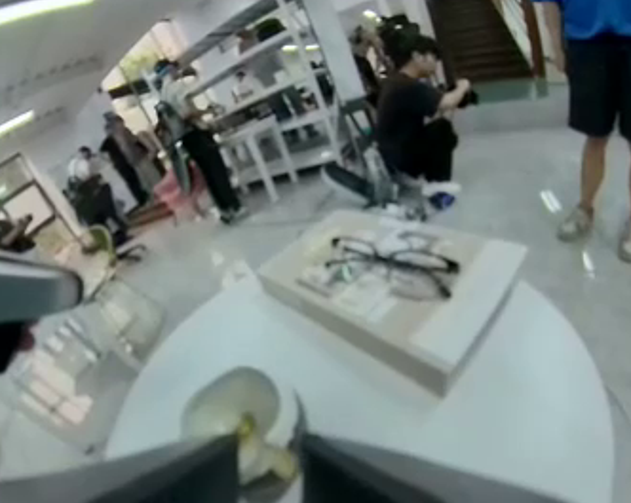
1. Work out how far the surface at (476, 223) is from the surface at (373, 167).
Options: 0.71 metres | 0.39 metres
0.71 metres
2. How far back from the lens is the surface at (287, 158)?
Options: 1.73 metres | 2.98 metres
2.98 metres
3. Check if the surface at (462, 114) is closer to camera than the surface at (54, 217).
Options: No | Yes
Yes
